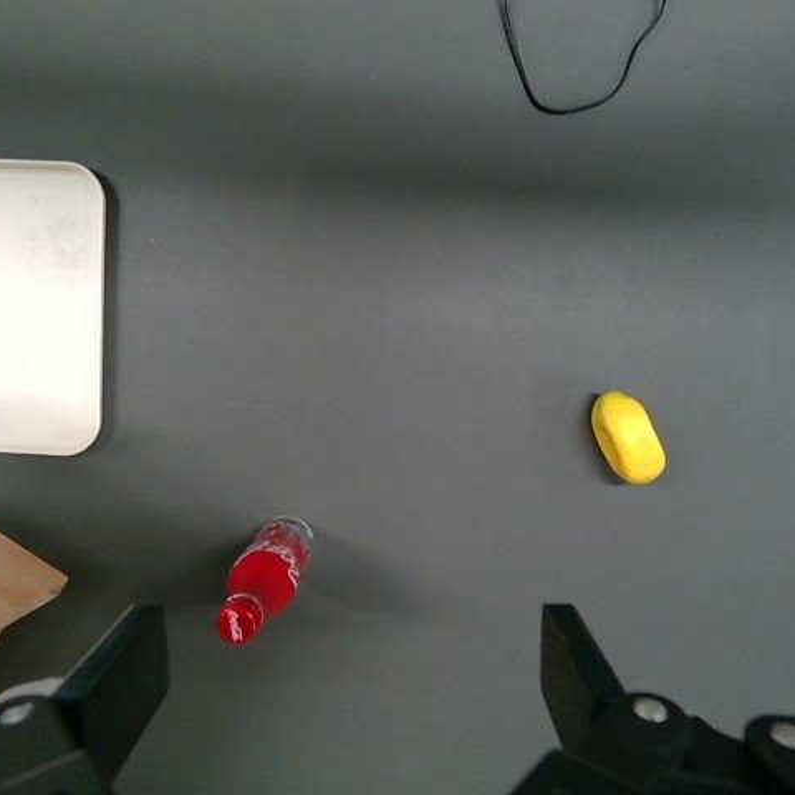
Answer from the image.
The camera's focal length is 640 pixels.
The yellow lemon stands 5.3 cm high.
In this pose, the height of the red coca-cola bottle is 19.0 cm.
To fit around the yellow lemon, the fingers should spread 4.6 cm.
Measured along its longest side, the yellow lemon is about 8.5 cm.
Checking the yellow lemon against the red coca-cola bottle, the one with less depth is the red coca-cola bottle.
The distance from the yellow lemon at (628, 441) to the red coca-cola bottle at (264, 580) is 32.0 cm.
